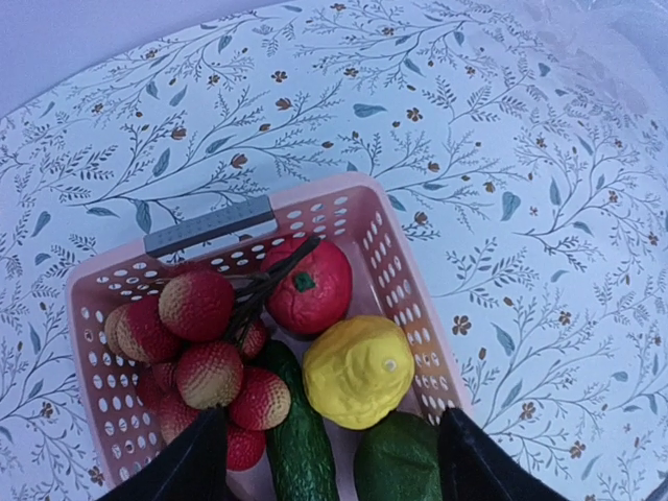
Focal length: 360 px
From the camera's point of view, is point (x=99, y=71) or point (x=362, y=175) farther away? point (x=99, y=71)
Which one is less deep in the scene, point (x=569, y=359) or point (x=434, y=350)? point (x=434, y=350)
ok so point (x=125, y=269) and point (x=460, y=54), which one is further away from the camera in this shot point (x=460, y=54)
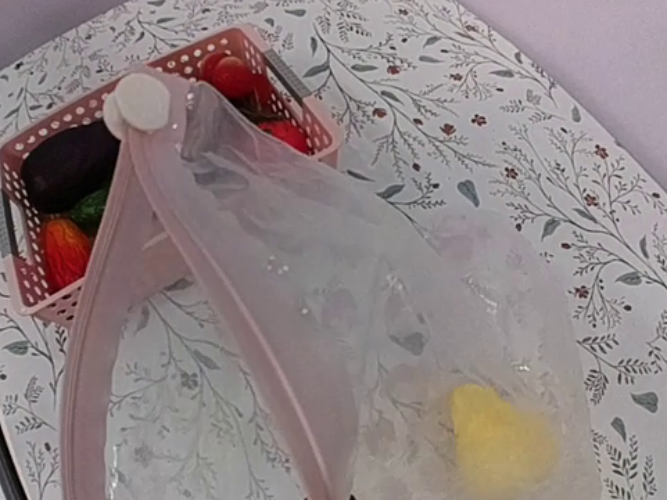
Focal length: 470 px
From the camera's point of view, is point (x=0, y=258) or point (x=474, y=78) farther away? point (x=474, y=78)
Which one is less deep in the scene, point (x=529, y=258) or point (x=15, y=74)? point (x=529, y=258)
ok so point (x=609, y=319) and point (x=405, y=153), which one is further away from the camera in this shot point (x=405, y=153)
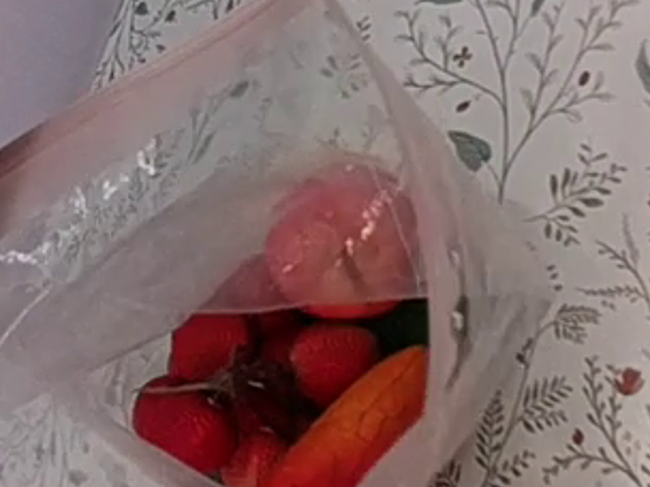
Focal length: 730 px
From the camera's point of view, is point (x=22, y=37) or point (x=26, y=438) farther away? point (x=22, y=37)
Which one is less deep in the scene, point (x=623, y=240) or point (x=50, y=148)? point (x=50, y=148)
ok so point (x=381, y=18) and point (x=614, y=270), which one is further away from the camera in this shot point (x=381, y=18)
